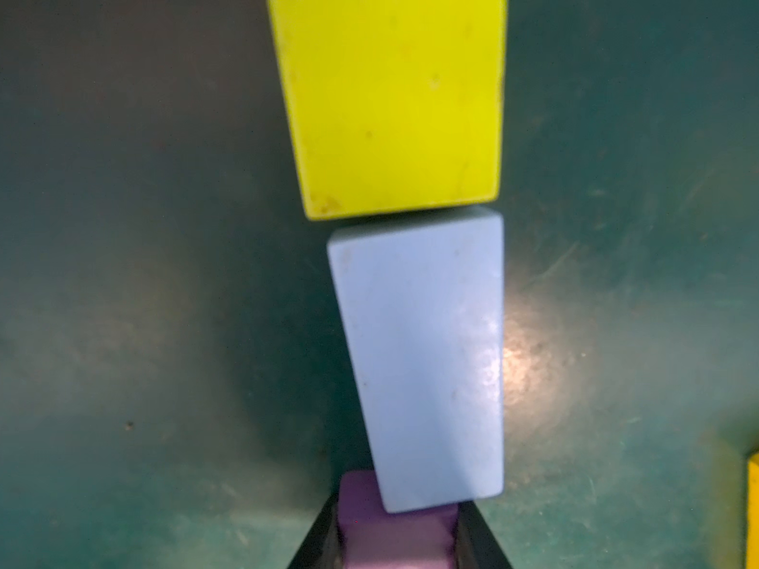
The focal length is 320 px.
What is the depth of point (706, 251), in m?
0.07
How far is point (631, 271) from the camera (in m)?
0.07
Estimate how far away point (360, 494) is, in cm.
8.3
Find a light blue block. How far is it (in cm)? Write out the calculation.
Pixel: (427, 410)
Edges: (411, 217), (461, 500)
Size in the image = √((461 − 411)² + (500 − 217)²) = 287 px
Actual size ≈ 6.2 cm
Distance = focal length × actual size / size in the image = 320 × 6.2 / 287 = 6.9 cm
